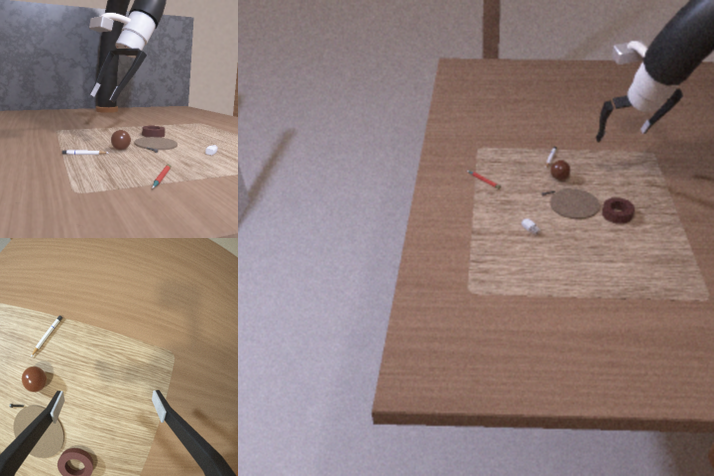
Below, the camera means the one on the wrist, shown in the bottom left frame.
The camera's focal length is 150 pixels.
<question>Which is further into the scene, the point at (114, 457) or the point at (225, 425)? Answer in JSON.</question>
<answer>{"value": "point at (225, 425)"}</answer>
<question>Would you say the ball near (34, 379) sits under 40 cm away from the camera? Answer in JSON.</question>
<answer>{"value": true}</answer>
<question>depth of the coaster near (49, 439)
In centimeters, please. No need to be exact. Answer in JSON.</question>
<answer>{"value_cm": 20}</answer>
<question>distance camera the point at (177, 344)
In centimeters, please. No need to be exact. Answer in JSON.</question>
<answer>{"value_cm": 27}</answer>
<question>Say the depth of the bolt near (13, 405). In centimeters, please. No need to be exact. Answer in JSON.</question>
<answer>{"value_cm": 20}</answer>
